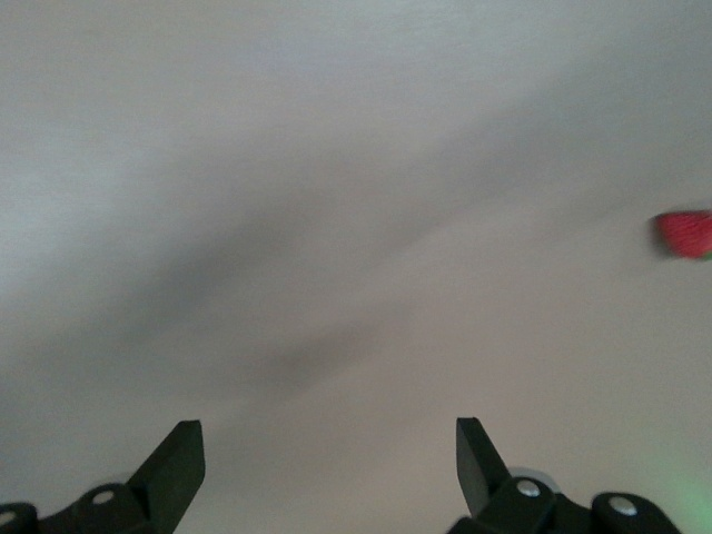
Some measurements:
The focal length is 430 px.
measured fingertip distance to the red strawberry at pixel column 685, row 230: 9.9 inches
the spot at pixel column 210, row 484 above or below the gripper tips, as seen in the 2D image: below
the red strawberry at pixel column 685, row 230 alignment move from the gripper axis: 8.5 inches right / 2.8 inches up
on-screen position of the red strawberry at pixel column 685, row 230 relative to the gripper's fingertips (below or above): above
